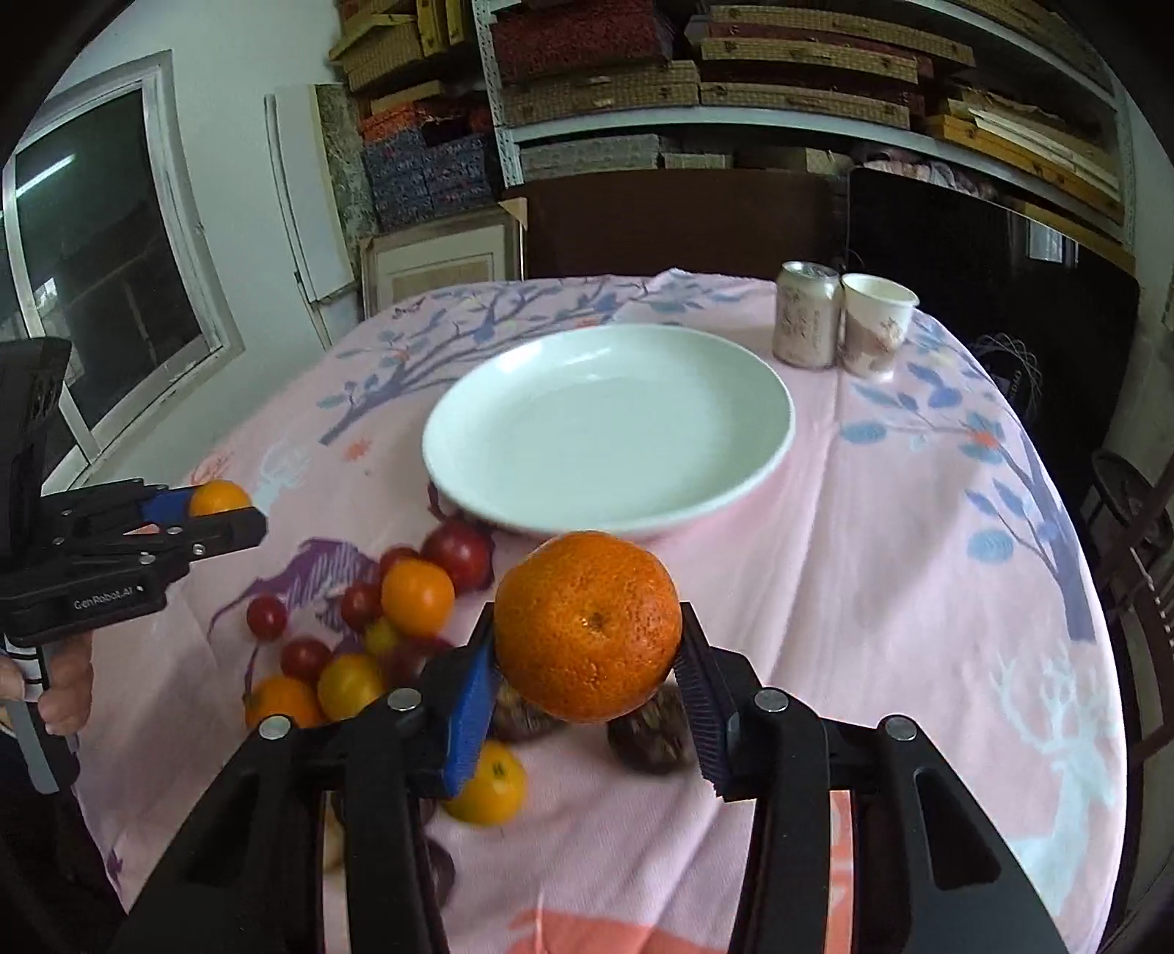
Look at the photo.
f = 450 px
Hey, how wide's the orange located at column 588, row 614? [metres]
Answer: about 0.042 metres
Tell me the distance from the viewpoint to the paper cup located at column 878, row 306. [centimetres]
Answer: about 29.2 centimetres
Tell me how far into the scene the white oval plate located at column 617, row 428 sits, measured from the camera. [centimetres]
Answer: about 32.9 centimetres
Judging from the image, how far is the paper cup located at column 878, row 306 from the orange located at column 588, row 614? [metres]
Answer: about 0.361 metres
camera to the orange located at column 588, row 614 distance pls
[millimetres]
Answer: about 93 millimetres
